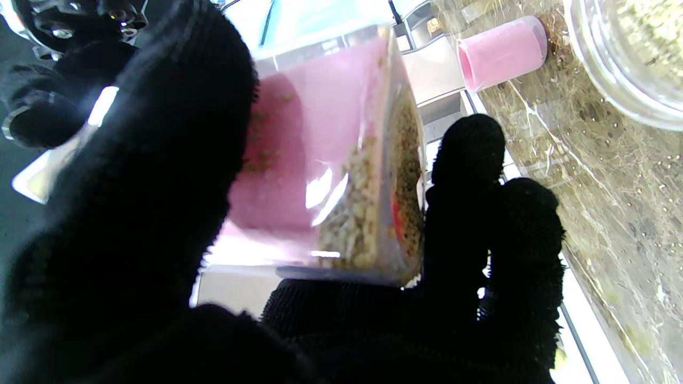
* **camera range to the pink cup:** 30.4 centimeters
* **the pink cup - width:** 5.5 centimeters
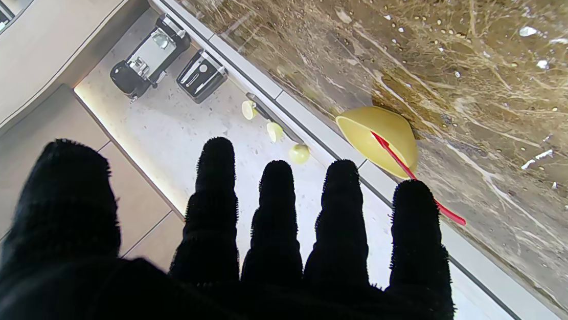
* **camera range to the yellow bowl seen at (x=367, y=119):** 28.0 centimeters
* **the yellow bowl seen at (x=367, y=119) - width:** 8.5 centimeters
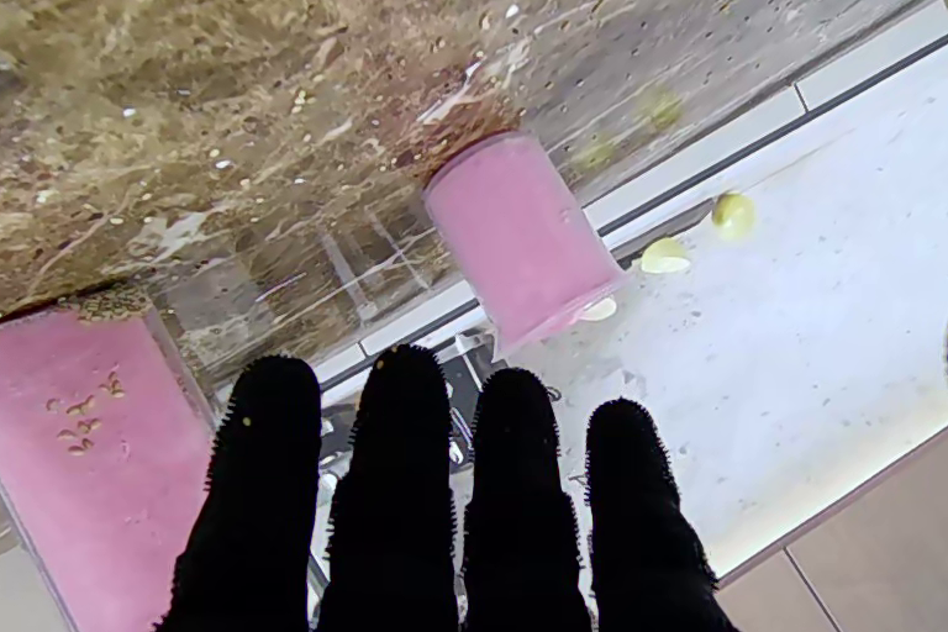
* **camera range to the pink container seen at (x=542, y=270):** 26.9 centimeters
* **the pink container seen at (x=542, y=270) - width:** 5.5 centimeters
